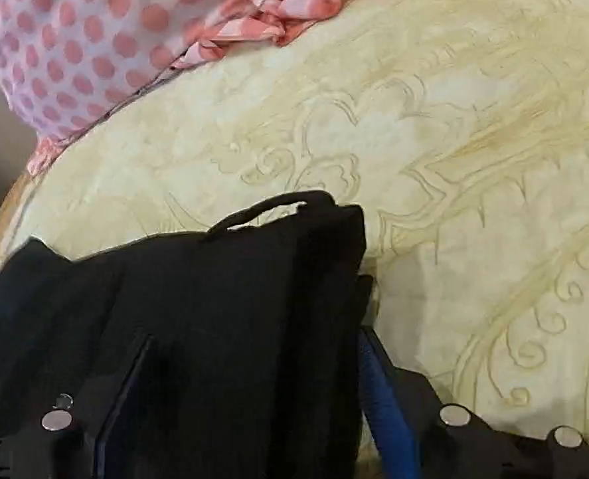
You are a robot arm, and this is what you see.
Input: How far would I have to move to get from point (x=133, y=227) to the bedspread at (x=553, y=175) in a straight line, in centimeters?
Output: The distance is about 22.6 cm.
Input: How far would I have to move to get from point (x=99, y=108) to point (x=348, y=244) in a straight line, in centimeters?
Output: The distance is about 38.9 cm.
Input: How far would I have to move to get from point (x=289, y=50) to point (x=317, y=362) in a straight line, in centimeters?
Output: The distance is about 20.3 cm.
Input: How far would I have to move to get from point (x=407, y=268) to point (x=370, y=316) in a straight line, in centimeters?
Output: The distance is about 1.9 cm.
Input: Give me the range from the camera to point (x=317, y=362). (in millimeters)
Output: It's 110 mm away.
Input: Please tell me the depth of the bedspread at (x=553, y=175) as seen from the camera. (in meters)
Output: Approximately 0.109 m.
